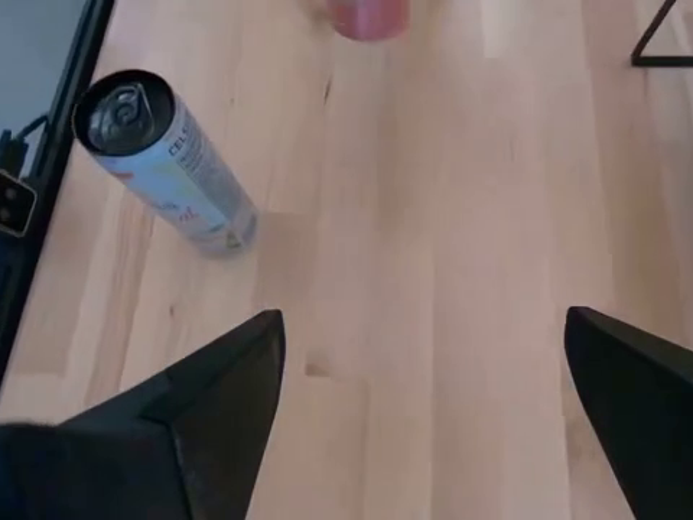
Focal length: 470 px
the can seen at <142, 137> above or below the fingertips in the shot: above
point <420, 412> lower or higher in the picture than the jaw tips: lower
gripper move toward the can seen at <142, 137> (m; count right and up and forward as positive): [-0.13, +0.03, +0.15]
